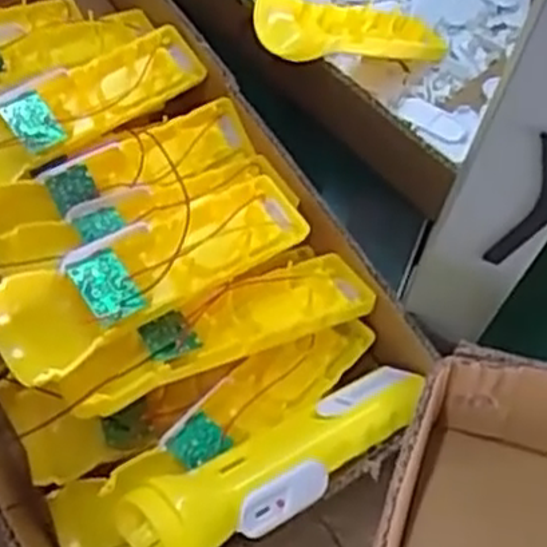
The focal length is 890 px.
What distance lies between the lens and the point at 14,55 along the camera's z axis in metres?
0.55

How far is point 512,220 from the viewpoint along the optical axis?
355 mm

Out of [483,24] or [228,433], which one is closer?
[228,433]

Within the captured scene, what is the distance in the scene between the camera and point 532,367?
1.178 ft

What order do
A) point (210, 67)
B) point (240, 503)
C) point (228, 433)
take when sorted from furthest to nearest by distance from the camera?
point (210, 67), point (228, 433), point (240, 503)

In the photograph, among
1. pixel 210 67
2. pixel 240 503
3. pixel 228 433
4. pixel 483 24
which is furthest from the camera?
pixel 483 24

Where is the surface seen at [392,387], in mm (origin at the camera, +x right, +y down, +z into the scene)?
(60, 57, 460)

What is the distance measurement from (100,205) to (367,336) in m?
0.16

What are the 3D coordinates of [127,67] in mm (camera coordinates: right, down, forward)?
(-89, -126, 534)

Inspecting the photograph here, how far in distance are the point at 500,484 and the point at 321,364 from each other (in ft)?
0.37

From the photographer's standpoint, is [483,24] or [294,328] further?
[483,24]

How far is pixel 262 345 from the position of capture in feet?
1.49

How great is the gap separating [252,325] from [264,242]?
44 millimetres

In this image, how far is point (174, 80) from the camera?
0.53 metres

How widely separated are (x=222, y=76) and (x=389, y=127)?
104 millimetres

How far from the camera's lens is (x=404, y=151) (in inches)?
20.45

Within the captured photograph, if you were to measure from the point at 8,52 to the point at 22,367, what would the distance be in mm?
232

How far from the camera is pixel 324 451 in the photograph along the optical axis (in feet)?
1.38

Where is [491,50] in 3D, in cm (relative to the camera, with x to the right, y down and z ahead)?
(15.4, -15.7, 61.7)

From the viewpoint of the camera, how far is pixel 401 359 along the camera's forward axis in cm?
49.5

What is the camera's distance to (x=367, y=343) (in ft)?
1.62

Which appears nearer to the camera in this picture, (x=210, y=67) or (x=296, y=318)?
(x=296, y=318)

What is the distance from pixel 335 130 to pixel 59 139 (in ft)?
0.58
